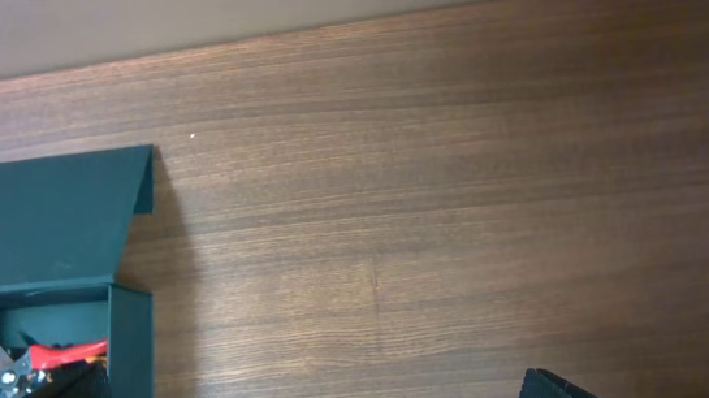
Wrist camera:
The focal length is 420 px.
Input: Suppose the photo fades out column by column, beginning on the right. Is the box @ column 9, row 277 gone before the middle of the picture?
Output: no
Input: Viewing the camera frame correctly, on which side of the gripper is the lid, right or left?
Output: left
